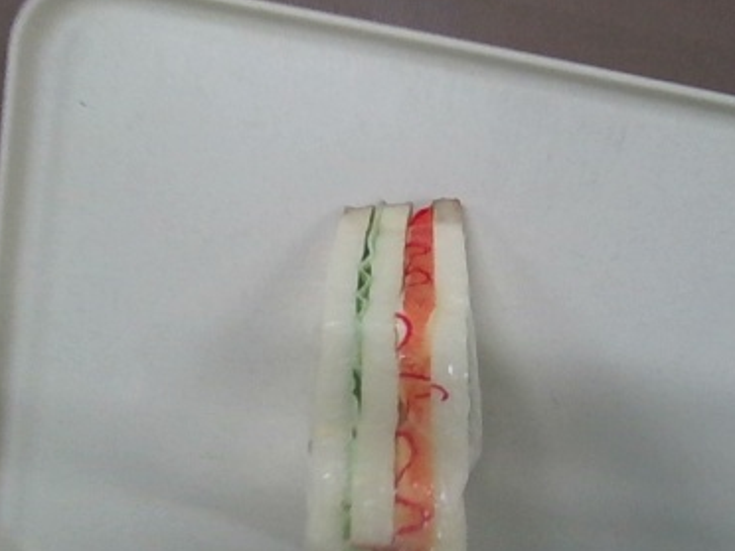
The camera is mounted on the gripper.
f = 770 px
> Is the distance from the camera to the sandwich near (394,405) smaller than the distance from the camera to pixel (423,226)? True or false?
True.
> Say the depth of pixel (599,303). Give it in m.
0.293 m.
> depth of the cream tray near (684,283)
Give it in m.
0.289 m.
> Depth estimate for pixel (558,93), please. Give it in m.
0.287 m.
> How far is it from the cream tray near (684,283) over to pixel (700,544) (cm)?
10.8 cm.
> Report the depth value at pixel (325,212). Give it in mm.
300 mm.
